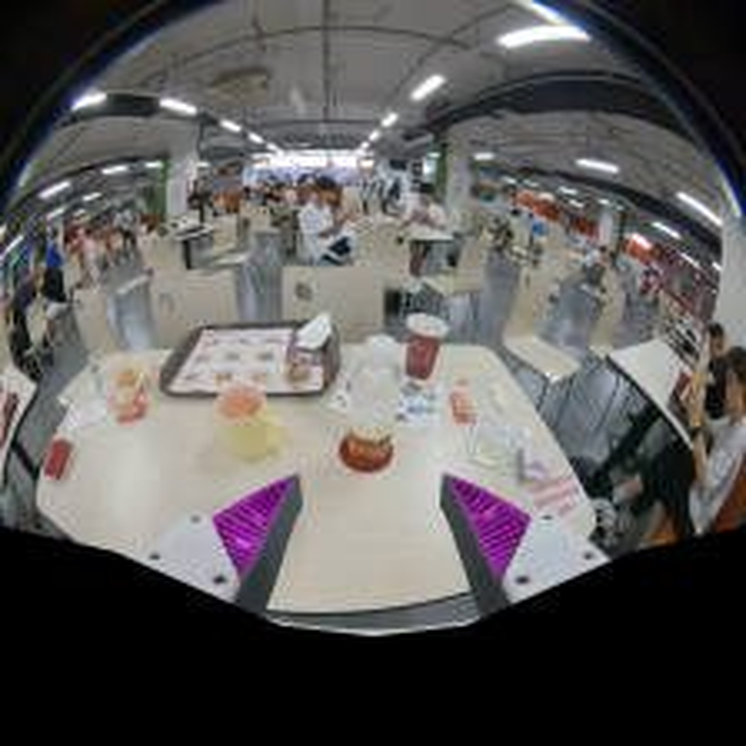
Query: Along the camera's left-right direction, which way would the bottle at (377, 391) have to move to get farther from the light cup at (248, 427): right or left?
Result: right
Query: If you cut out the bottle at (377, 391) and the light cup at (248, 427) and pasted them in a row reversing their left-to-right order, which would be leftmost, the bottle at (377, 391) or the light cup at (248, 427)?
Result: the bottle
